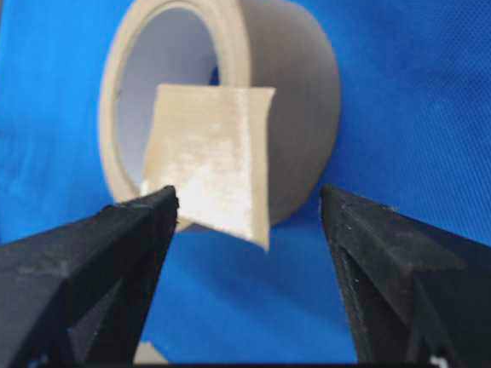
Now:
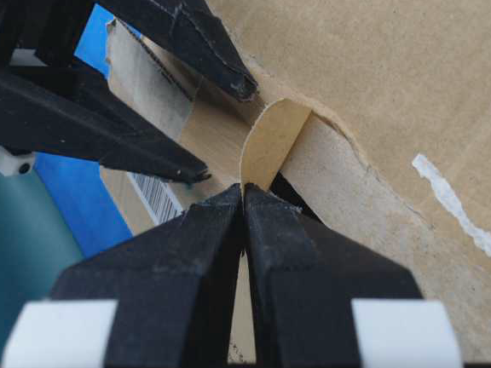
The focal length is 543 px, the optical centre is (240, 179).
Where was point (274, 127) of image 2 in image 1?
out of view
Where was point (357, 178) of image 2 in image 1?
out of view
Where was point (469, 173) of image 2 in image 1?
out of view
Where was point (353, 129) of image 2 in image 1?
out of view
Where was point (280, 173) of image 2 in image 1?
out of view
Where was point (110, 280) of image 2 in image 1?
on the gripper
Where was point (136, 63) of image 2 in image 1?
out of view
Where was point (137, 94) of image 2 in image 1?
out of view
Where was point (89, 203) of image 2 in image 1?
out of view
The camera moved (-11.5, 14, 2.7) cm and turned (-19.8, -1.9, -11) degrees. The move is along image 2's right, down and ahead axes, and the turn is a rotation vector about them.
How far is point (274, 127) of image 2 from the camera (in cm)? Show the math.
In image 1: out of view, so can't triangulate
Estimated depth ~ 17.3 cm
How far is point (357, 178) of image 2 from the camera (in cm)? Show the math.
In image 1: out of view, so can't triangulate
Estimated depth ~ 16.0 cm
